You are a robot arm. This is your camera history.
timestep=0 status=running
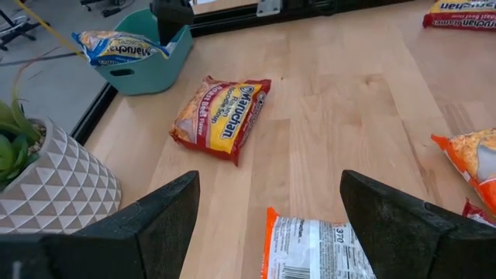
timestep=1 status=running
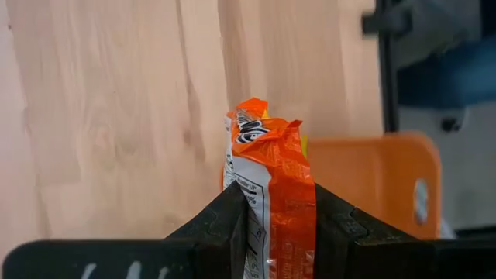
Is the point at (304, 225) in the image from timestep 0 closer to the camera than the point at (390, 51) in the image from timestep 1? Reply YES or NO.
YES
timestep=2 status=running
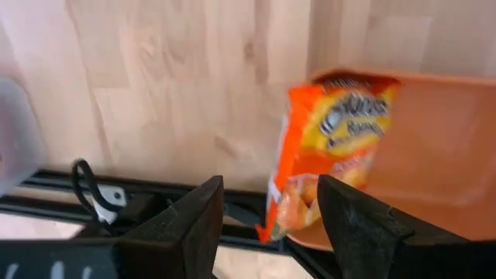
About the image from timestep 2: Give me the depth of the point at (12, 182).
roughly 0.302 metres
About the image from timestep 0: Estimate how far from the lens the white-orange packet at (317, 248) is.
roughly 0.212 metres
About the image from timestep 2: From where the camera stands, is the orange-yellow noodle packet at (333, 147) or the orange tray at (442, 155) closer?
the orange-yellow noodle packet
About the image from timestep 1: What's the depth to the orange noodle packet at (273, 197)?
roughly 0.075 metres
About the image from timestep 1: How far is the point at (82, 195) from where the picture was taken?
roughly 0.299 metres
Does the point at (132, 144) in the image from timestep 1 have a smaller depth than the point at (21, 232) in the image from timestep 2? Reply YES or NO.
YES
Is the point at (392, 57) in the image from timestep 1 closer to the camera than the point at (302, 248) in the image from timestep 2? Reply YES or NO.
NO
